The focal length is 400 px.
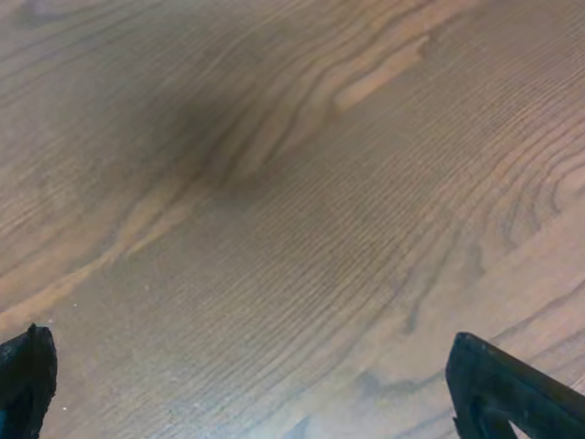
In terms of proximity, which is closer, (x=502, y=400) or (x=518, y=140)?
(x=502, y=400)

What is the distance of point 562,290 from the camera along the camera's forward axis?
337 millimetres

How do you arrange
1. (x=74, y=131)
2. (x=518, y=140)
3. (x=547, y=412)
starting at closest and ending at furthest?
(x=547, y=412)
(x=74, y=131)
(x=518, y=140)

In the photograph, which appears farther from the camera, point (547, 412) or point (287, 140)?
point (287, 140)

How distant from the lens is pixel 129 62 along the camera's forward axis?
14.23 inches

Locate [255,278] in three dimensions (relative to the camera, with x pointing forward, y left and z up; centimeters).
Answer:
(31.8, 3.1, -4.8)

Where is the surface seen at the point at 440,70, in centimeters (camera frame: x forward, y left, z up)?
(38.4, -13.7, 14.0)

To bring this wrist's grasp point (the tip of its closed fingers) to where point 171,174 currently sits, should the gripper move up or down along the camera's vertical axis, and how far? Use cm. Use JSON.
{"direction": "up", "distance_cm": 7.3}

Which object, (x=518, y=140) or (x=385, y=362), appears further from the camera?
(x=518, y=140)

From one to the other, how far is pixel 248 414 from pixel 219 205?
0.164 metres

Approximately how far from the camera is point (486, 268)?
0.336 m

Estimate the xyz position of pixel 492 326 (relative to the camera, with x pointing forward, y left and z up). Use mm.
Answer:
(325, -155, -83)

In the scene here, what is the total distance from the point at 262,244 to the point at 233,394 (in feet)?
0.384

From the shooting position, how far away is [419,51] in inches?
15.28

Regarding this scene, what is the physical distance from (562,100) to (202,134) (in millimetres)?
329

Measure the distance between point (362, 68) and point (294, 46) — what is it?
0.068m

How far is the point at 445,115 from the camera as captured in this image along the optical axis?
0.371 meters

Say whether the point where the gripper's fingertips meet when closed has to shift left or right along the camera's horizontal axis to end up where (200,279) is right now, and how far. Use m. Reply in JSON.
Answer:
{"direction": "left", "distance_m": 0.064}

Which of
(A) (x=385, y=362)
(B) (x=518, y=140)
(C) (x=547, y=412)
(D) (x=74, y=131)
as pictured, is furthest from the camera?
(B) (x=518, y=140)

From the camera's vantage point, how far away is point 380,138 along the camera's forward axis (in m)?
0.360

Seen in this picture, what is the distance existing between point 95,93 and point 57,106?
0.037 m

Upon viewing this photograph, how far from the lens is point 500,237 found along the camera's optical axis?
1.131ft

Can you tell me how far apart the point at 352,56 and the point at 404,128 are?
8.6 cm

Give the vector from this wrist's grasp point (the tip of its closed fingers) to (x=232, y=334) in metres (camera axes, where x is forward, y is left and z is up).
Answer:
(0.210, 0.037, -0.055)

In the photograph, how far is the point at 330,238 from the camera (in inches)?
13.06

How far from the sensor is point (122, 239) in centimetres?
31.7

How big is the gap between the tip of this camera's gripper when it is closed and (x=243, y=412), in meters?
0.226
